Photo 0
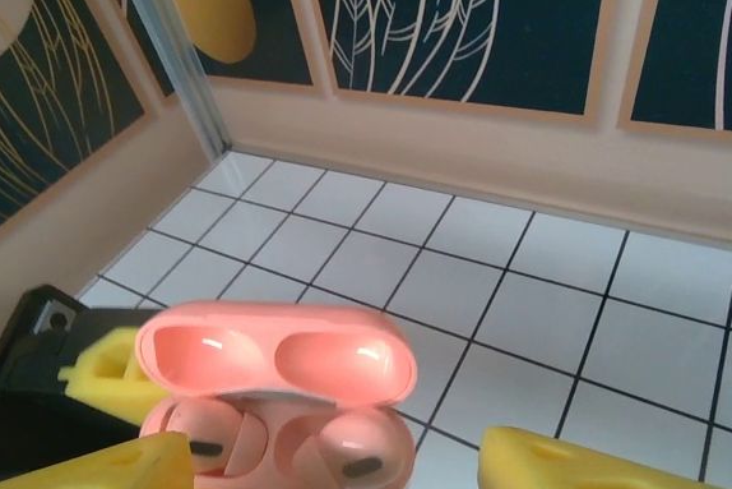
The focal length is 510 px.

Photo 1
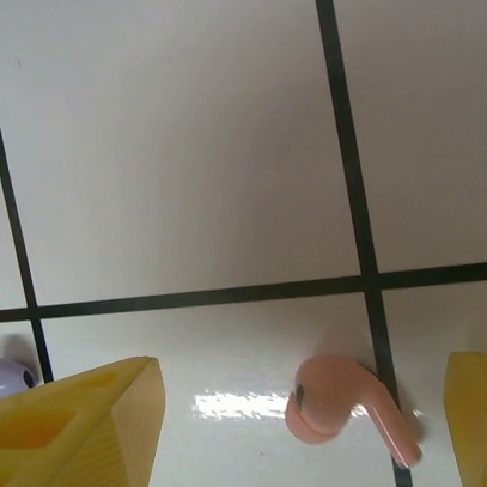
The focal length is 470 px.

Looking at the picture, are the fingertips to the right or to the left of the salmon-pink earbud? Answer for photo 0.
Right.
